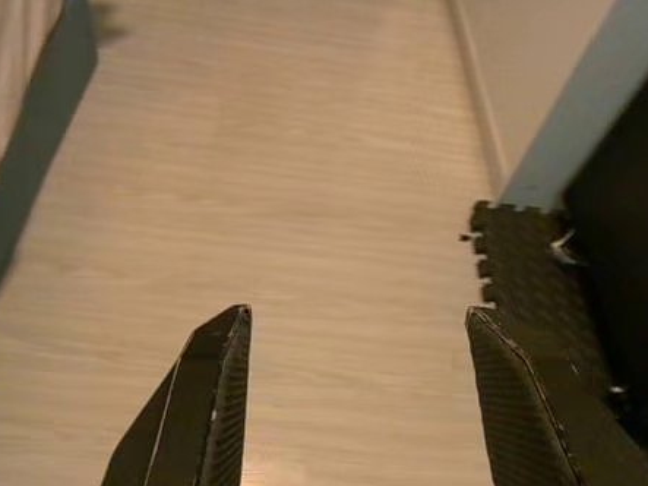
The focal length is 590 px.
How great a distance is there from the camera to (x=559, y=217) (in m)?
1.187

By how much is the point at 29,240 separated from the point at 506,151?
88.0cm

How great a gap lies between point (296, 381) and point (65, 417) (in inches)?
13.19

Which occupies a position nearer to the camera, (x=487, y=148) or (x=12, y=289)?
(x=12, y=289)

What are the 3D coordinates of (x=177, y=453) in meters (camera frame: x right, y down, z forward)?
(-0.018, 0.026, 0.074)

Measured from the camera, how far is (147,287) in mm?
983

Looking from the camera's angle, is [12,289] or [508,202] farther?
[508,202]

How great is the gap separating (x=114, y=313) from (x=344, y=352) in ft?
1.210

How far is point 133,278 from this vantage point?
0.989 m

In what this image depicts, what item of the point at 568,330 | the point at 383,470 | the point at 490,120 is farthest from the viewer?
the point at 490,120

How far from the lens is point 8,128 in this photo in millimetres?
868

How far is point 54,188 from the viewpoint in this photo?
1088 millimetres

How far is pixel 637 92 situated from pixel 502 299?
0.391m

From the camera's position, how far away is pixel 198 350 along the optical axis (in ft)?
0.303

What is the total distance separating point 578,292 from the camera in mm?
1080

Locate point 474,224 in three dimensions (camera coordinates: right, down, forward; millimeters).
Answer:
(288, -34, 1165)

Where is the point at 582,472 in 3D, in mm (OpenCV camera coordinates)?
(30, 27, 71)

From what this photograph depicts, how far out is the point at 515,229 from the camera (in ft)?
3.797

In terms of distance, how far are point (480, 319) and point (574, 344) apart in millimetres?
997

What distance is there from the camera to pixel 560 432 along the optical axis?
0.077 m

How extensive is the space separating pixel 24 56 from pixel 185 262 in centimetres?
40.1

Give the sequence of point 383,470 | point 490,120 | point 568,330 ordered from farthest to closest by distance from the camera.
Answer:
point 490,120
point 568,330
point 383,470

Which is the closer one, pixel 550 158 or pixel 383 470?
pixel 383 470
